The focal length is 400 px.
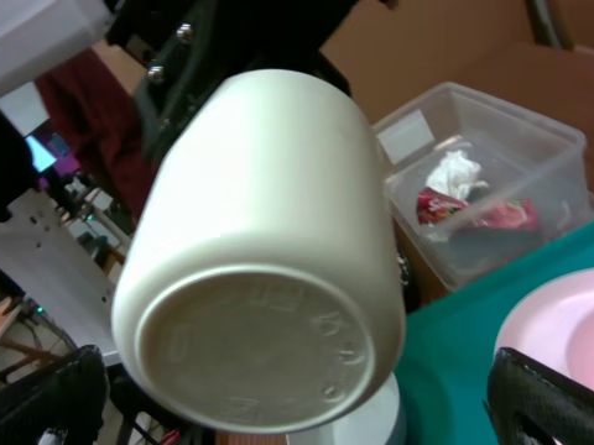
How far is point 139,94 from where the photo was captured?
0.534ft

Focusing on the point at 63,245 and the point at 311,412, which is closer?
the point at 311,412

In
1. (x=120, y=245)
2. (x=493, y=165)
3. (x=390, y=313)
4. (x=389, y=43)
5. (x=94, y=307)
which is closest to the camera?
(x=390, y=313)

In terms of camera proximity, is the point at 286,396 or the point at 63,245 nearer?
the point at 286,396

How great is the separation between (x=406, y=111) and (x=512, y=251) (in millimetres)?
305

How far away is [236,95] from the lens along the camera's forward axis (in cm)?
10.6

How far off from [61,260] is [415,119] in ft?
1.799

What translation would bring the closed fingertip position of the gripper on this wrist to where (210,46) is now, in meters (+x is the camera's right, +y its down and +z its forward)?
(-0.027, -0.090, 0.030)

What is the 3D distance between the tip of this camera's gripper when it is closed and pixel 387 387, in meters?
0.320

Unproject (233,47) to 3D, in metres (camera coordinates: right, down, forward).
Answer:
(-0.021, -0.057, 0.129)

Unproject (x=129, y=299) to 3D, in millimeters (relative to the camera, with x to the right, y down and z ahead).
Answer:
(-29, 13, 70)

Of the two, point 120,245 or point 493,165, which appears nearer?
point 493,165

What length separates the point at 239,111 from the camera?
0.322ft

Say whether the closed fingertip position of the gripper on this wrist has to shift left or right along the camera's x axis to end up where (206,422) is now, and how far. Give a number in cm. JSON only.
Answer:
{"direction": "left", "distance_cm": 1.9}

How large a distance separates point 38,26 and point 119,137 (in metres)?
0.980

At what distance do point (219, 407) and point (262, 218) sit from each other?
43 mm

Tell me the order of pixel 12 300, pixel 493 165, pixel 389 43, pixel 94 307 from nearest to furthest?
pixel 94 307 < pixel 493 165 < pixel 389 43 < pixel 12 300

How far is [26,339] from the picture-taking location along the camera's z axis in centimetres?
251.1

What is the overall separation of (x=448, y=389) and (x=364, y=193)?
14.07 inches

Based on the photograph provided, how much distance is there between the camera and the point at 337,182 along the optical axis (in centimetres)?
8.0

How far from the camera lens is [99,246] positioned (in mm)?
2350

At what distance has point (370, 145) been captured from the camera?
0.355ft

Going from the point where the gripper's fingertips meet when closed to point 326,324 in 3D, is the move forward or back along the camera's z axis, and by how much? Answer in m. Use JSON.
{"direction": "back", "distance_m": 0.024}

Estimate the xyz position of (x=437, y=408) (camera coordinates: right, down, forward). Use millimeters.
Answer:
(129, 171, 367)

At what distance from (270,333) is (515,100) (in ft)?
2.505

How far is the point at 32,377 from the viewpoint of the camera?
0.074 meters

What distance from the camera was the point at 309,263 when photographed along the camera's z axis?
0.065 m
